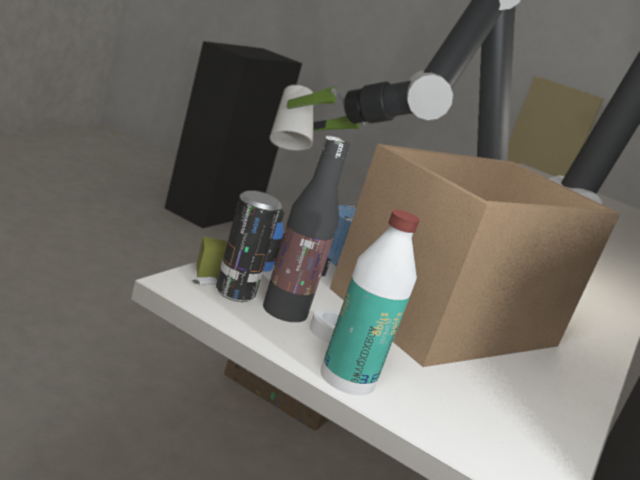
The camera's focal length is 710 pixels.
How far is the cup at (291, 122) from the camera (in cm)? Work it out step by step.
True span ≈ 11.7 cm
Edges: (291, 86), (291, 149)
Span in pixels = 149 - 86 = 63 px
Depth = focal length * true span / span in pixels = 710 * 11.7 / 63 = 131.9 cm
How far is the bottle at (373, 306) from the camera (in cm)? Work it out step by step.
True span ≈ 20.7 cm
Edges: (344, 392), (406, 212)
Span in pixels = sqrt((406 - 344)^2 + (392 - 212)^2) = 190 px
Depth = focal length * true span / span in pixels = 710 * 20.7 / 190 = 77.4 cm
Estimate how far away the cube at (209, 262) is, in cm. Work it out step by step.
True span ≈ 5.1 cm
Edges: (206, 276), (215, 239)
Span in pixels = sqrt((215 - 206)^2 + (276 - 239)^2) = 38 px
Depth = focal length * true span / span in pixels = 710 * 5.1 / 38 = 95.3 cm
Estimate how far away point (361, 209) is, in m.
0.97
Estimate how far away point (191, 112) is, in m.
3.26
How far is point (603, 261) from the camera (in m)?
1.61
